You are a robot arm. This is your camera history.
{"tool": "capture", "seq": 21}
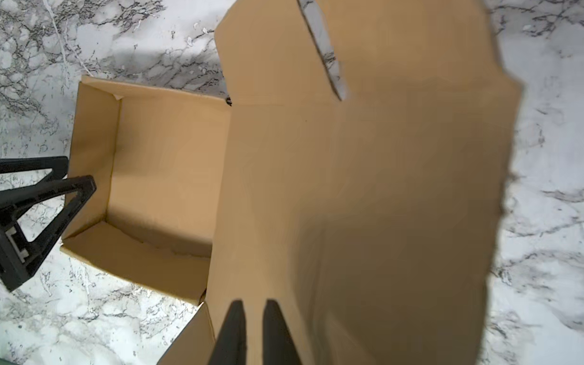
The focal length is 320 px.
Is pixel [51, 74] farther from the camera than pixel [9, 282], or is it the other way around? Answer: pixel [51, 74]
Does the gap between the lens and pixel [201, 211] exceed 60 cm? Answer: no
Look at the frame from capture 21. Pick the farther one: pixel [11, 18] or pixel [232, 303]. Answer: pixel [11, 18]
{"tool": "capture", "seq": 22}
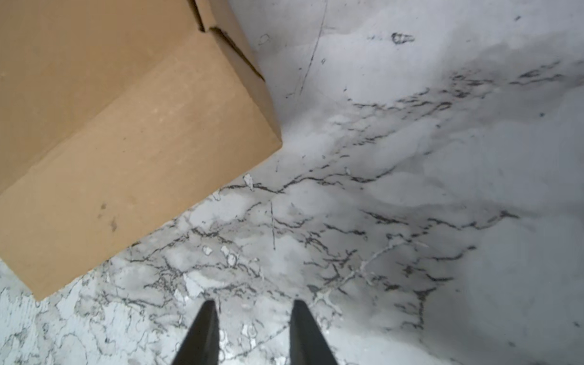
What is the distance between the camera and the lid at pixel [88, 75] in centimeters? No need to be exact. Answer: 12 cm
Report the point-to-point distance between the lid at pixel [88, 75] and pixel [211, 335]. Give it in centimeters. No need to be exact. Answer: 10 cm
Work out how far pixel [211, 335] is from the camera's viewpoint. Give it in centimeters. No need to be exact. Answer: 8 cm
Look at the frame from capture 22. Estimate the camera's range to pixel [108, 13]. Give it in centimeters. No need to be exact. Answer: 12 cm
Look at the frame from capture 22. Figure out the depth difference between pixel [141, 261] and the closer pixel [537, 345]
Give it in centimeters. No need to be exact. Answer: 5 cm
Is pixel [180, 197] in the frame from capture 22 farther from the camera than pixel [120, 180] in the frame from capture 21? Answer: no
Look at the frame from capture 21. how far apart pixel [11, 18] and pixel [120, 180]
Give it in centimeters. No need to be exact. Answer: 27 cm
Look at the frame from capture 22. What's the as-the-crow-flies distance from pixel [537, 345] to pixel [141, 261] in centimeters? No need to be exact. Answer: 17 cm
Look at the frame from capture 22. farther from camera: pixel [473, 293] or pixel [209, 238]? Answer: pixel [209, 238]
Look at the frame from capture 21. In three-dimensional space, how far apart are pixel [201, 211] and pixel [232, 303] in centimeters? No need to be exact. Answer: 22 cm
